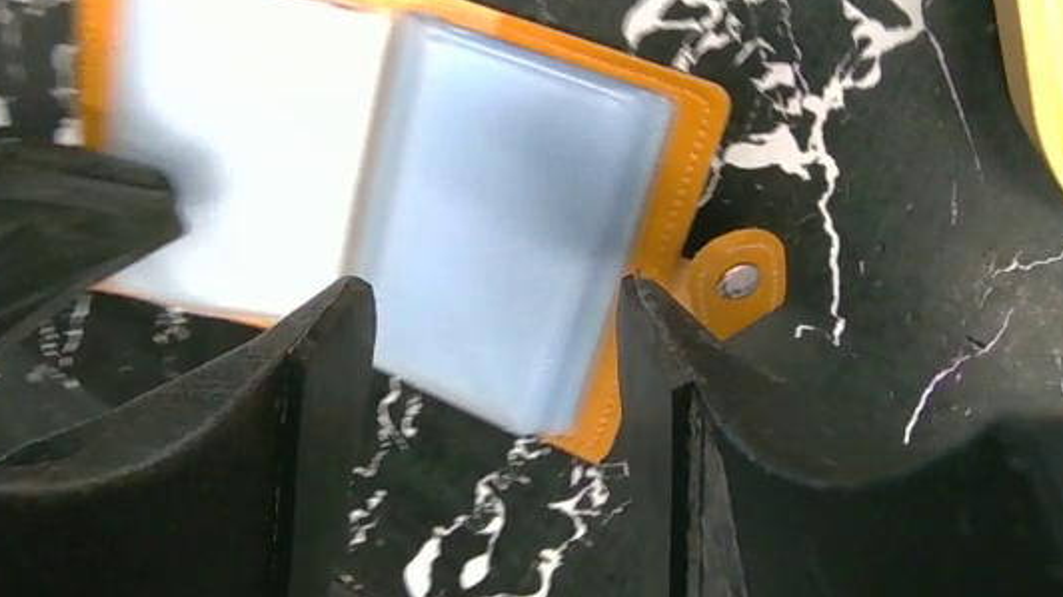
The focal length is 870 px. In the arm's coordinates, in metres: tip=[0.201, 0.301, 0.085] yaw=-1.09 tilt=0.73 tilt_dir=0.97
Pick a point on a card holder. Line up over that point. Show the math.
Card holder: at (406, 142)
Spot straight below the gripper: (598, 209)
Offset right in the picture ≈ -0.049 m
Offset up in the picture ≈ 0.014 m
Picture right, in the arm's axes = (cos(yaw), sin(yaw)) = (cos(-1.09), sin(-1.09)) = (0.462, -0.887)
Picture up, in the arm's axes = (-sin(yaw), cos(yaw)) = (0.887, 0.462)
Move = offset right * picture right + offset up * picture up = -0.049 * (0.462, -0.887) + 0.014 * (0.887, 0.462) = (-0.010, 0.050) m
Target = tip + move = (0.201, 0.301) + (-0.010, 0.050) = (0.191, 0.351) m
Length of the move = sqrt((-0.010)^2 + 0.050^2) = 0.051 m
Lined up before moving (within 0.02 m)? 0.051 >= 0.02, so no
